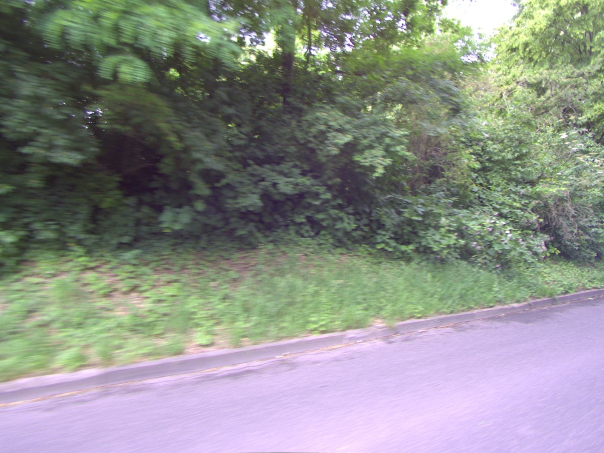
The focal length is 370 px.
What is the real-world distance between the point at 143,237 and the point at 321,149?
3.50m

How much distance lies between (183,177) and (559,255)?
12.4 metres

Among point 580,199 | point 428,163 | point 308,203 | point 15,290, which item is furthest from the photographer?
point 580,199

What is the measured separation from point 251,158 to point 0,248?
4.45 meters

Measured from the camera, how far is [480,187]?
1158cm

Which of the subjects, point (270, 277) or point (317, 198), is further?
point (317, 198)

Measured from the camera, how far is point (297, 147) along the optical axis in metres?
7.39

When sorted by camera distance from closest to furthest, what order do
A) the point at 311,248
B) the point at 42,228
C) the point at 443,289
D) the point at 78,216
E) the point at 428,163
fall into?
the point at 42,228
the point at 78,216
the point at 443,289
the point at 311,248
the point at 428,163

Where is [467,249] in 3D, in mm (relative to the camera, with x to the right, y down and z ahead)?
(3944, 524, 9092)

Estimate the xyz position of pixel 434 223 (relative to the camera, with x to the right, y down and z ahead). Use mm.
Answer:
(3010, -72, 8667)

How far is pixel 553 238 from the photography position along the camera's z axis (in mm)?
12886

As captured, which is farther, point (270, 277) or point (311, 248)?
point (311, 248)

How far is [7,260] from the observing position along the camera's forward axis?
4.71 metres

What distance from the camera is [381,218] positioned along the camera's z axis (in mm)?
8329

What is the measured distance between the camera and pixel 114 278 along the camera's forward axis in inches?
202

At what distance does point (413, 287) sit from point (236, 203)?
347cm

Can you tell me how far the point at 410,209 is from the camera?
8799 millimetres

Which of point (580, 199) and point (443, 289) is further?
point (580, 199)

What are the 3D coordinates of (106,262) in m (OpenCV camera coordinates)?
(-2.87, 0.51, 5.32)

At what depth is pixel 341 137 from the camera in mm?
6120

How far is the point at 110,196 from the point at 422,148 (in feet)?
26.7

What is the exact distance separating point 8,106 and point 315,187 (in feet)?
15.9

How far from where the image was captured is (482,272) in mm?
8309
